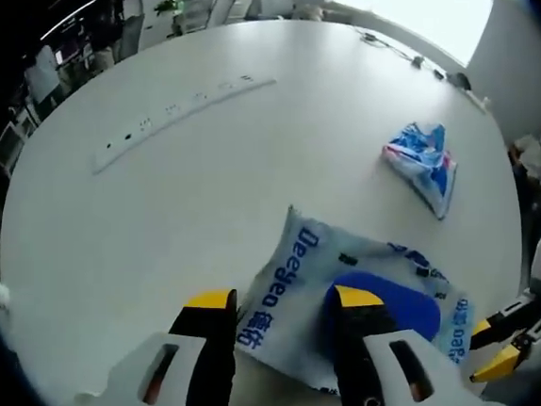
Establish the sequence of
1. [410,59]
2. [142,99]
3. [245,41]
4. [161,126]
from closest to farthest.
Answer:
[161,126] → [142,99] → [245,41] → [410,59]

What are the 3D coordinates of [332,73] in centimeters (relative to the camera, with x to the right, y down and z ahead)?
(11.6, -24.8, 31.3)

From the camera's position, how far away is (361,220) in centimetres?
16.3

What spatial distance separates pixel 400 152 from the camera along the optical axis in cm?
19.0

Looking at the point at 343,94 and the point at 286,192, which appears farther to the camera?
the point at 343,94

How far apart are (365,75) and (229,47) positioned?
13.00 inches

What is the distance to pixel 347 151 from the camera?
205 millimetres

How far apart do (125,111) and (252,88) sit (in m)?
0.214

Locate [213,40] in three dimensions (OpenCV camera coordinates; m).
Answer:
(-0.175, -0.486, 0.431)

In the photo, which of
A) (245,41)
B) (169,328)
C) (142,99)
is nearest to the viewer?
(169,328)

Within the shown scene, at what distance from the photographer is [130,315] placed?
11.2 cm

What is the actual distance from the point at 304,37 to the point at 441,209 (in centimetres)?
63.1

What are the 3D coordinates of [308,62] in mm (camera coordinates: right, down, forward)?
(76, -291, 335)

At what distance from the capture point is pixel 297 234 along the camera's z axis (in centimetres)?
12.6

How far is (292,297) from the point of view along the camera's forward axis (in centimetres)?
12.1

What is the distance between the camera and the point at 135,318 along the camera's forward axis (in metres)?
0.112

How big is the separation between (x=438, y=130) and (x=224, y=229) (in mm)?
303

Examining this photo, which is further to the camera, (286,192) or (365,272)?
(286,192)

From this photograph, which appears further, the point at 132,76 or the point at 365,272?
the point at 132,76

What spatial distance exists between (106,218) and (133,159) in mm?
75

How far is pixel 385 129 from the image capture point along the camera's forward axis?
23.4 centimetres

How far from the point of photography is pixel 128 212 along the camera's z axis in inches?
6.16

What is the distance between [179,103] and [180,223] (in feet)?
0.631
